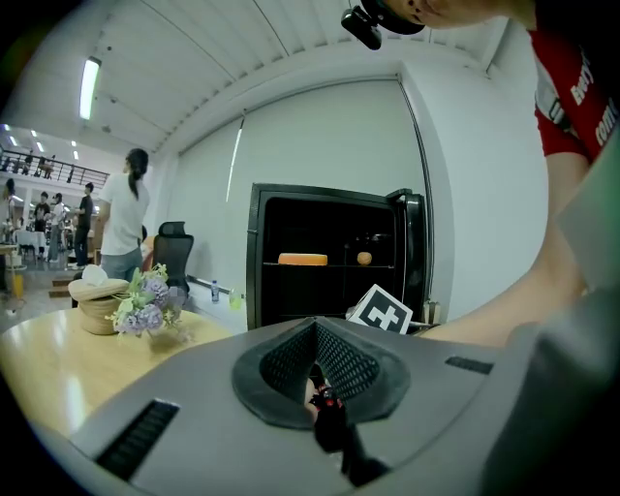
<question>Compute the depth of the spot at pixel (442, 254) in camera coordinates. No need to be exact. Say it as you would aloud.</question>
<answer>sixty-nine centimetres</answer>
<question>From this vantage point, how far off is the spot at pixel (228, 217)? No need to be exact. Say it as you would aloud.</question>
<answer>one hundred thirty-five centimetres</answer>
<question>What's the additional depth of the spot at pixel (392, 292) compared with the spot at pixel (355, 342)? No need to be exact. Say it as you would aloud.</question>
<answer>twenty-six centimetres</answer>
